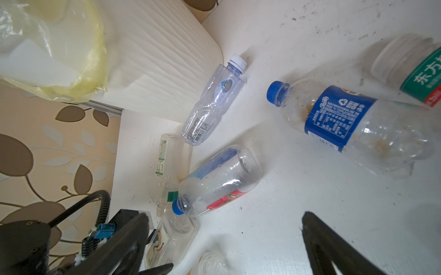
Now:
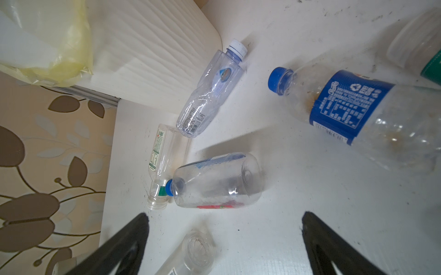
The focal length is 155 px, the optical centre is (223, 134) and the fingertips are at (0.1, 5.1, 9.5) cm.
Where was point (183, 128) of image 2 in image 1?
[188, 137]
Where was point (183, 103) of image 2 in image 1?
[188, 113]
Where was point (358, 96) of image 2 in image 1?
[345, 110]
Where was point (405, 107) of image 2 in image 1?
[386, 119]
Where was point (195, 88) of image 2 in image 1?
[198, 99]
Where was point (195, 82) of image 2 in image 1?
[198, 93]
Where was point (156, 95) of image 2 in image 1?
[163, 107]
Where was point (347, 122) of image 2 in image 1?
[337, 132]
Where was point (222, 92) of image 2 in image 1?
[224, 102]
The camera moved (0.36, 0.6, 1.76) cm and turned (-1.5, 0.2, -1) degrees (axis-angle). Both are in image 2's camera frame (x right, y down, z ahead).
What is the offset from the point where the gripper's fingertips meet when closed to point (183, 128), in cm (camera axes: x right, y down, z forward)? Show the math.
Same point in image 1: (188, 137)
Lens distortion: small
With the camera's turn undone = (188, 137) rotated by (1.5, -0.2, 1) degrees = (187, 132)
Parallax in x = 187 − 183 = 4 px, too small to triangulate
Estimated depth ≈ 28.9 cm
Right of the camera = (x − centre x) × depth / focal length = (183 − 223) × 28.9 / 155 = -7.5 cm
Down from the camera = (y − centre y) × depth / focal length = (128 − 134) × 28.9 / 155 = -1.1 cm
From the fingertips = (right, down, depth) − fingertips = (-7.5, -1.1, 28.9) − (0.1, 5.1, 9.5) = (-7.6, -6.2, 19.4) cm
Between the fingers? no
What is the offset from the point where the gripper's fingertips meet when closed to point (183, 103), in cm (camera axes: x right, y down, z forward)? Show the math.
Same point in image 1: (188, 113)
Lens distortion: small
With the camera's turn undone = (188, 113) rotated by (1.5, -0.2, 1) degrees = (188, 108)
Parallax in x = 188 − 183 = 5 px, too small to triangulate
Estimated depth ≈ 32.2 cm
Right of the camera ≈ -8.4 cm
Down from the camera ≈ -6.2 cm
From the fingertips = (right, down, depth) − fingertips = (-8.4, -6.2, 32.2) − (0.1, 5.1, 9.5) = (-8.5, -11.3, 22.7) cm
Between the fingers? no
